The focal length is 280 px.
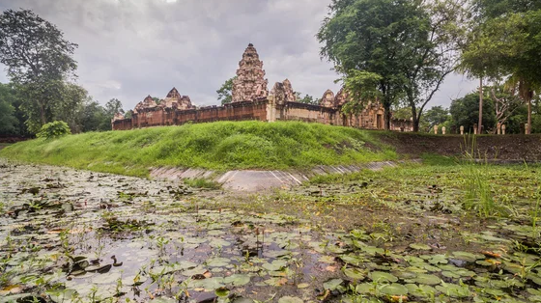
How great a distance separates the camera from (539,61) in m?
16.3

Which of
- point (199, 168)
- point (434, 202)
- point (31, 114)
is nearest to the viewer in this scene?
point (434, 202)

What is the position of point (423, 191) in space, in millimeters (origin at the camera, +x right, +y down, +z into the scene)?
(3400, 888, 6173)

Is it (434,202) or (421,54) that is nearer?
(434,202)

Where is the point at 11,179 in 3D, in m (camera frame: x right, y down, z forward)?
(-7.41, 0.78, 8.21)

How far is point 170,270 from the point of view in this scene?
2.23 metres

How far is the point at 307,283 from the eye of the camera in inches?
81.4

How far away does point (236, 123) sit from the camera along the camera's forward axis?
36.7 feet

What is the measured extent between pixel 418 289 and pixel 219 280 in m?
1.39

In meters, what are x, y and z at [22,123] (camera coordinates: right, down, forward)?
(-35.58, -4.11, 41.22)

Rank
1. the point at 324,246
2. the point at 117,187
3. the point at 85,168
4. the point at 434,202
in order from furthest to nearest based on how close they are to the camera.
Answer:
1. the point at 85,168
2. the point at 117,187
3. the point at 434,202
4. the point at 324,246

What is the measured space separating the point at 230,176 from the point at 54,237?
4.44 m

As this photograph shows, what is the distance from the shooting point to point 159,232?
3246 mm

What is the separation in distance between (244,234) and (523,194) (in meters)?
5.89

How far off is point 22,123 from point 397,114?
52.3 meters

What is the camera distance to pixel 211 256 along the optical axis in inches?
101

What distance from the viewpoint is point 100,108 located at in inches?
2238

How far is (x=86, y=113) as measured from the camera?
1991 inches

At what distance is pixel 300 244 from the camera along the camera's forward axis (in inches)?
112

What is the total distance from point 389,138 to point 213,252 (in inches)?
634

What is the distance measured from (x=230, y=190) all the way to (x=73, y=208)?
293 centimetres

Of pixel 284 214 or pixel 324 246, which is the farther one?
pixel 284 214

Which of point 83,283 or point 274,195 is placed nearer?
point 83,283
